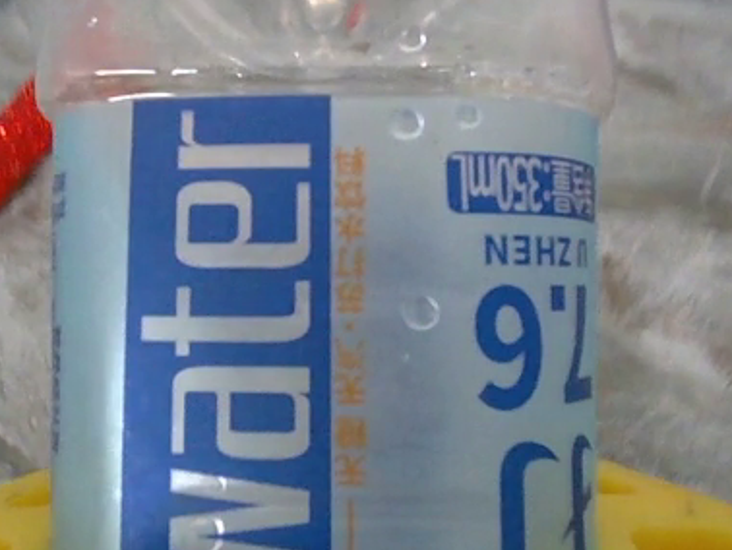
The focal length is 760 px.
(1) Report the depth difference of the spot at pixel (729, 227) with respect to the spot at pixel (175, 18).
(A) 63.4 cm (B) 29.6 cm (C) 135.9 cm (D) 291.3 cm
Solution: B
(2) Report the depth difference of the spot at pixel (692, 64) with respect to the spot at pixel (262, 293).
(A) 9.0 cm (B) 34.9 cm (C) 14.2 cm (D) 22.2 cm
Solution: B
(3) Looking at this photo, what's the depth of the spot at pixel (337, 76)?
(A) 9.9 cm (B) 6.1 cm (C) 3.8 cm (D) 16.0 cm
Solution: B
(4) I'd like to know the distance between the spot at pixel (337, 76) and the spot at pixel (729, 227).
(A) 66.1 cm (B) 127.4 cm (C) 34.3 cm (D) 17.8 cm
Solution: C
